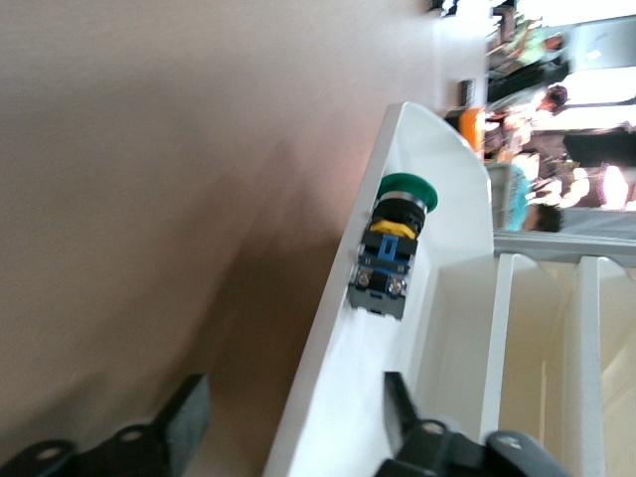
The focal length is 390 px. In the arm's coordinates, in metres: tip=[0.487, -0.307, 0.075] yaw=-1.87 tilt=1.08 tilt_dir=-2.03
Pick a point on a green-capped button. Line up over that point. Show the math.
Green-capped button: pixel (397, 249)
Going straight down, the gripper lands at: (165, 346)
Gap right in the image ≈ 0.059 m
Gap up in the image ≈ 0.050 m
Image right, in the arm's axes = (cos(yaw), sin(yaw)) = (cos(-1.87), sin(-1.87)) = (-0.295, -0.956)
Image up, in the arm's axes = (-sin(yaw), cos(yaw)) = (0.956, -0.295)
Move = gap right × image right + gap up × image up = 0.059 × (-0.295, -0.956) + 0.050 × (0.956, -0.295) = (0.030, -0.071) m
New position = tip + move = (0.487, -0.307) + (0.030, -0.071) = (0.517, -0.378) m
Distance to move = √(0.030² + (-0.071)²) = 0.077 m
Lined up before moving (within 0.02 m)? 0.077 ≥ 0.02, so no
